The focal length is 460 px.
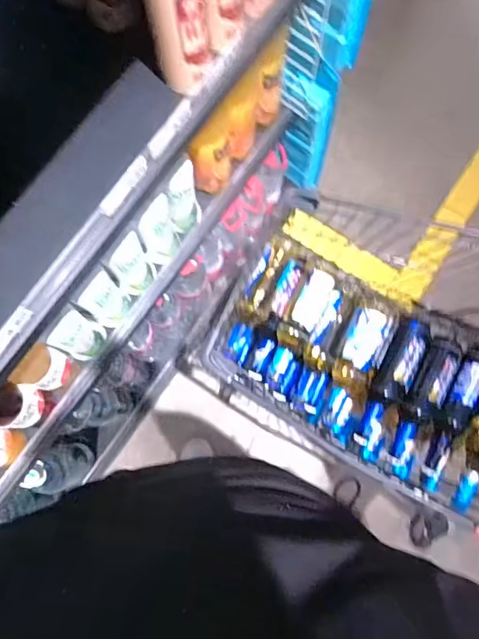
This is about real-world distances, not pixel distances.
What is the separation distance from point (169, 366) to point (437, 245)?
41.74 inches

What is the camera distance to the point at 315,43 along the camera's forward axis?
914 millimetres

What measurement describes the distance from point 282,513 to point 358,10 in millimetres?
863

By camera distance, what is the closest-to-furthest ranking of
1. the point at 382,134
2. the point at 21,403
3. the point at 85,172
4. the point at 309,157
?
1. the point at 85,172
2. the point at 21,403
3. the point at 309,157
4. the point at 382,134

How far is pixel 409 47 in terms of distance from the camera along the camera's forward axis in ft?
7.00

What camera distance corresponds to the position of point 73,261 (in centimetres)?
63.6

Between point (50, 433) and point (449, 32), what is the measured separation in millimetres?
2254

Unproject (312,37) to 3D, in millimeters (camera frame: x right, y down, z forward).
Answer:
(143, -554, 910)

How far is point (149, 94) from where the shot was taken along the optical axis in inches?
26.86

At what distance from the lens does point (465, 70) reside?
199.7cm

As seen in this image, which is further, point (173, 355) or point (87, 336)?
point (173, 355)

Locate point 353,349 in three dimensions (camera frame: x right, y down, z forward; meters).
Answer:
(0.226, 0.059, 0.917)

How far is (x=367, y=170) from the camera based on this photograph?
6.391 feet

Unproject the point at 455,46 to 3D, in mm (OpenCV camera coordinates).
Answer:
(941, -1192, 2018)

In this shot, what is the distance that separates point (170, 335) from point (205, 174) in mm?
520

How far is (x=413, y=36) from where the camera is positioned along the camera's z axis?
6.945ft

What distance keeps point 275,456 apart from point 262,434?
0.08 m

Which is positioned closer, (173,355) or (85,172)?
(85,172)

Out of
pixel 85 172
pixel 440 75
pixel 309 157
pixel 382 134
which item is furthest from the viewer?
pixel 440 75

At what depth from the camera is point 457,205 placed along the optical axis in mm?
1641

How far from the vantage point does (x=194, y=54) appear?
0.62m

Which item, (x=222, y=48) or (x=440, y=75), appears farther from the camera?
(x=440, y=75)

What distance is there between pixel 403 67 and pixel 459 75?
0.27 m
